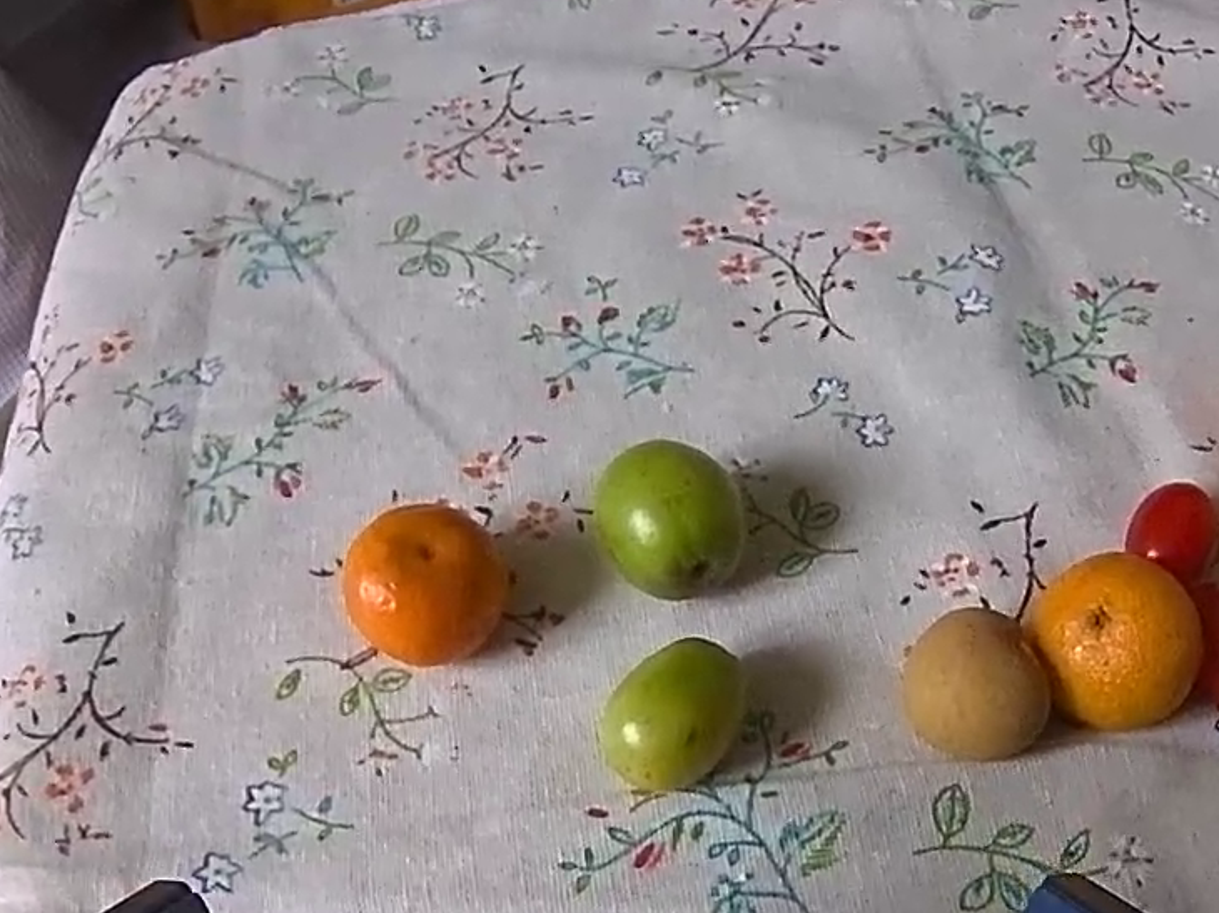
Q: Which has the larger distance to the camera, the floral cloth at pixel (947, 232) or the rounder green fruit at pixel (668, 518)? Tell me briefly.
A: the floral cloth
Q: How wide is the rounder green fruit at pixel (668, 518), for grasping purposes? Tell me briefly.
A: 31 mm or so.
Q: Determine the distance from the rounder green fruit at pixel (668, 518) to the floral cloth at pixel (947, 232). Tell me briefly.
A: It's about 131 mm.
